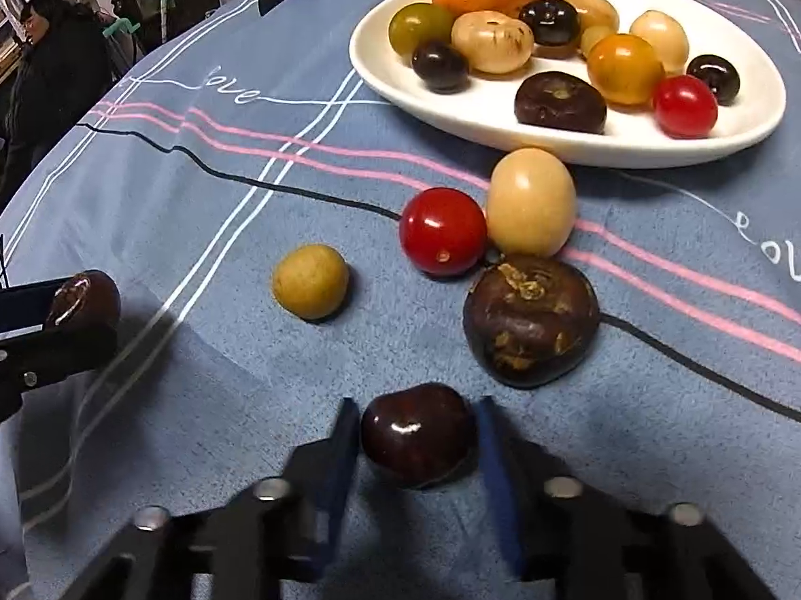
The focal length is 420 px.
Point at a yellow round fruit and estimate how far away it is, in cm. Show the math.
Position in the image: (310, 281)
Opposite edges: (285, 310), (341, 254)
Apparent span = sqrt((341 - 285)^2 + (310 - 254)^2) = 79 px
Real span ≈ 2.8 cm
Distance from the camera = focal length * real span / apparent span = 420 * 2.8 / 79 = 14.9 cm
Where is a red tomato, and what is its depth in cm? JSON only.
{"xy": [441, 230], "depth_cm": 13.7}
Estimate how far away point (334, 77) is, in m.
0.24
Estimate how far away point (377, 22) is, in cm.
22.4
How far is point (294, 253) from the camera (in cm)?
14.8
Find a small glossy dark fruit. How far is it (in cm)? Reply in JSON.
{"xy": [417, 434], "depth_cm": 10.6}
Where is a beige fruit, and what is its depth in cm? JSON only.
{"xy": [530, 202], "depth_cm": 12.8}
